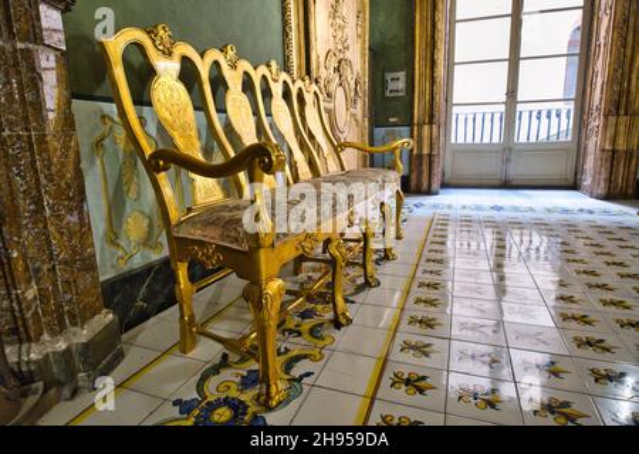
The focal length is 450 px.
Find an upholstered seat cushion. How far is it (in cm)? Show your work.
Pixel: (287, 229)
Edges: (173, 230), (378, 203)
Apparent size = sqrt((378 - 173)**2 + (230 - 203)**2) = 207 px
Real size ~ 68.7 cm
Distance = focal length * real size / apparent size = 450 * 68.7 / 207 = 149.3 cm
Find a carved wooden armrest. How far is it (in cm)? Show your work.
Pixel: (232, 166)
Edges: (149, 163), (284, 162)
Apparent size = sqrt((284 - 149)**2 + (163 - 162)**2) = 135 px
Real size ~ 38.0 cm
Distance = focal length * real size / apparent size = 450 * 38.0 / 135 = 126.7 cm
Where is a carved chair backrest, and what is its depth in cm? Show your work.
Pixel: (166, 109)
Edges: (135, 27), (200, 205)
Apparent size = sqrt((200 - 135)**2 + (205 - 27)**2) = 189 px
Real size ~ 70.6 cm
Distance = focal length * real size / apparent size = 450 * 70.6 / 189 = 168.1 cm
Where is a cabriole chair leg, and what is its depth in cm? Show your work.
Pixel: (266, 336)
Edges: (263, 281), (271, 407)
Apparent size = sqrt((271 - 263)**2 + (407 - 281)**2) = 126 px
Real size ~ 38.2 cm
Distance = focal length * real size / apparent size = 450 * 38.2 / 126 = 136.4 cm
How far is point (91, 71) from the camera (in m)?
1.630
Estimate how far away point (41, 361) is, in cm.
136.5
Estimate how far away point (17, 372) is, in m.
1.359
